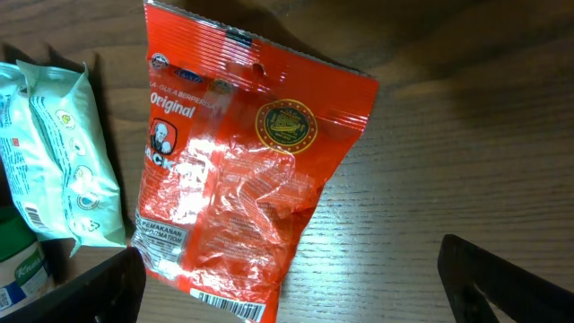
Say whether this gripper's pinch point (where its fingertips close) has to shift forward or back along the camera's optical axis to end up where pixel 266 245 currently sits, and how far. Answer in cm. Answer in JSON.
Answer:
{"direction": "forward", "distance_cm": 5.9}

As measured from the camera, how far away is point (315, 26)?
0.141 metres

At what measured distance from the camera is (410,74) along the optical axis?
0.137 m

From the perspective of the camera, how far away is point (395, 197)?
0.513 ft

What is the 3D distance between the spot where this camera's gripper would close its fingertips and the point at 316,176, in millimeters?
54

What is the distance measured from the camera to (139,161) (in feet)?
0.630

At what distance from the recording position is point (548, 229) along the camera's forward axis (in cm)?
14.2

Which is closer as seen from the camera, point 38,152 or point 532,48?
point 532,48

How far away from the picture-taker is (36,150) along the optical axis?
7.21 inches

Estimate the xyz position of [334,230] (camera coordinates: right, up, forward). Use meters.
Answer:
(0.029, -0.041, 0.171)

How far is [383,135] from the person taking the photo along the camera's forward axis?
0.487 ft

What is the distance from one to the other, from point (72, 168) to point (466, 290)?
21.8cm

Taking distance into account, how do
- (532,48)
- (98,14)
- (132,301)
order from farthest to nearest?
(98,14) → (532,48) → (132,301)

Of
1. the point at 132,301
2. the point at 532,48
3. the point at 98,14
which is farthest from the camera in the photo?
the point at 98,14

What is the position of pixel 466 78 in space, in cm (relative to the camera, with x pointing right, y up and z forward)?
(8.3, 3.7, 13.2)

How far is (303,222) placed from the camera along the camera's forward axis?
0.162 m

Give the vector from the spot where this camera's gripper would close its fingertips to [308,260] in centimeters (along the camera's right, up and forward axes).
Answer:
(1.6, -2.8, 8.7)

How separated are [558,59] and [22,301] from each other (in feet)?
1.145

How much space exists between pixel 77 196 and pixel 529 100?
0.258 metres

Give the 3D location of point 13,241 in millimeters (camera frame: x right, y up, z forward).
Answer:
(-195, -59, 208)

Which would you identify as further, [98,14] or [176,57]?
[98,14]

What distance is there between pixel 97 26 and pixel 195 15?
0.083 metres

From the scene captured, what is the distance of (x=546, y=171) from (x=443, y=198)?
0.149 feet

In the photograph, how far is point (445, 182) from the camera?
0.147m

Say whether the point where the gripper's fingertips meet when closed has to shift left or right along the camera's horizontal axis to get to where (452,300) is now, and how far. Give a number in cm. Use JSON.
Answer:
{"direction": "right", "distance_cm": 5.2}

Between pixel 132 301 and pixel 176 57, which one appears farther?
pixel 176 57

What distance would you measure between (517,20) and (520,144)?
0.179ft
